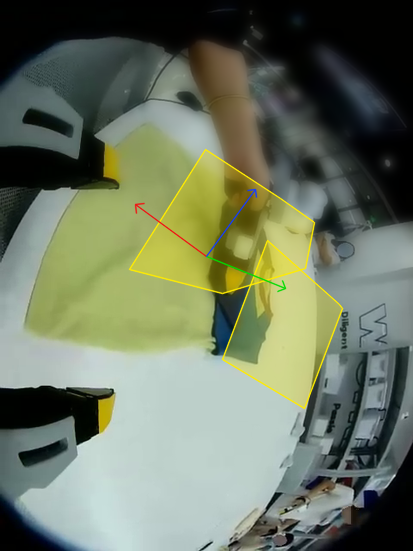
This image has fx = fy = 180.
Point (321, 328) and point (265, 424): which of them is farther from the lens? point (321, 328)
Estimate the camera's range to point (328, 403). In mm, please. 1595
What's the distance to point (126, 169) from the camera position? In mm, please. 198
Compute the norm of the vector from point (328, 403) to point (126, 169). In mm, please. 2937
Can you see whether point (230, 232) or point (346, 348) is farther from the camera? point (346, 348)
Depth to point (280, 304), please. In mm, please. 476
